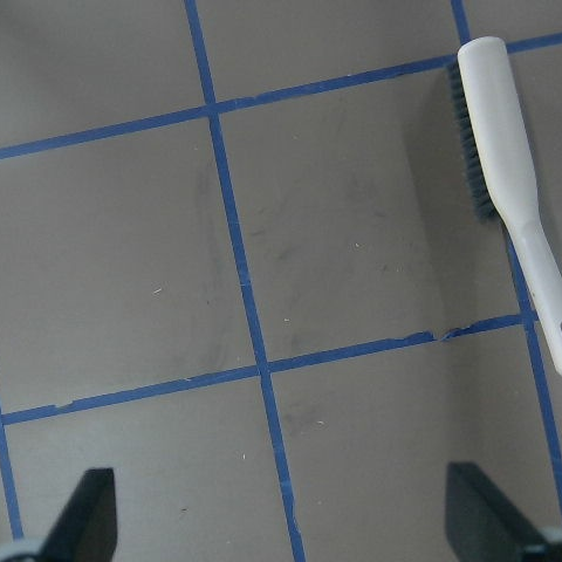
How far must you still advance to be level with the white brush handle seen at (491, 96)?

29.3 centimeters

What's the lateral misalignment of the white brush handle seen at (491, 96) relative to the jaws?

right by 18.7 centimeters

